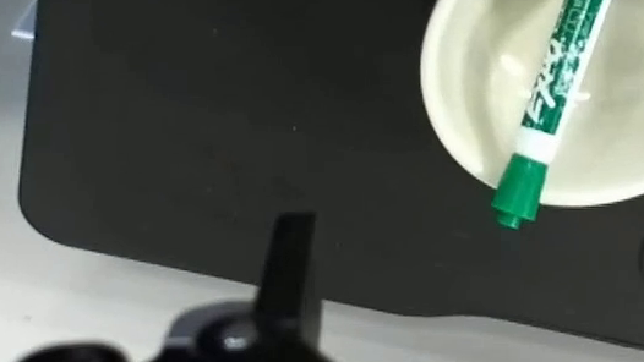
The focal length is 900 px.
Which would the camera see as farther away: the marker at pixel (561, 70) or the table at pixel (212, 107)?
Of the marker at pixel (561, 70) and the table at pixel (212, 107), the one sitting further away is the table.

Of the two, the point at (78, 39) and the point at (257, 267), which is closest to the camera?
When the point at (78, 39) and the point at (257, 267) are compared by distance to the camera, the closer is the point at (78, 39).

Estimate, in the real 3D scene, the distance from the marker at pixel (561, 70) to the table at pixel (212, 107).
In the real scene, the marker at pixel (561, 70) and the table at pixel (212, 107) are separated by 6 in, point to point.

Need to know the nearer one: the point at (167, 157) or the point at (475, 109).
Of the point at (167, 157) and the point at (475, 109), the one in front from the camera's view is the point at (475, 109).

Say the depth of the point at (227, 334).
The point at (227, 334) is at a depth of 5 in.

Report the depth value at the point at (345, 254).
The distance between the lens and the point at (345, 254) is 18 in.

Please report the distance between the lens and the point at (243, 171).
The camera is separated from the point at (243, 171) by 17 in.

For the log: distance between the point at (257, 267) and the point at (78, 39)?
The point at (257, 267) and the point at (78, 39) sit about 6 in from each other.

